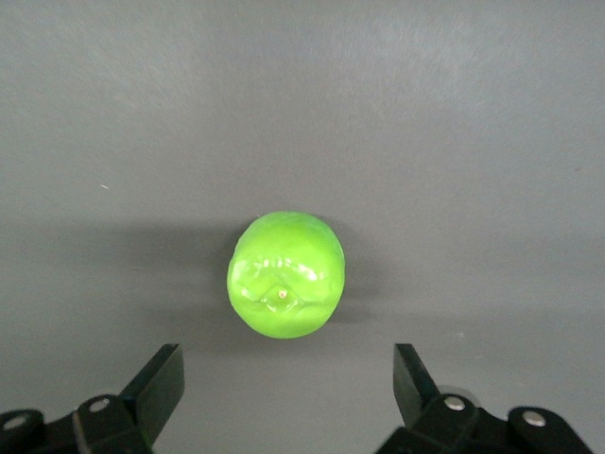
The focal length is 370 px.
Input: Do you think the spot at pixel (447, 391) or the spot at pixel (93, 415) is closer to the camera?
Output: the spot at pixel (93, 415)
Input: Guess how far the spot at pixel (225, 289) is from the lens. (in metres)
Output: 0.278 m
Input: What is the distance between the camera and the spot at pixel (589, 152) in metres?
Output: 0.253 m
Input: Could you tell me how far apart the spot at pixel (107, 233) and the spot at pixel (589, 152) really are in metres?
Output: 0.350 m
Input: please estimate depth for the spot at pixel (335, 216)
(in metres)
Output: 0.264 m
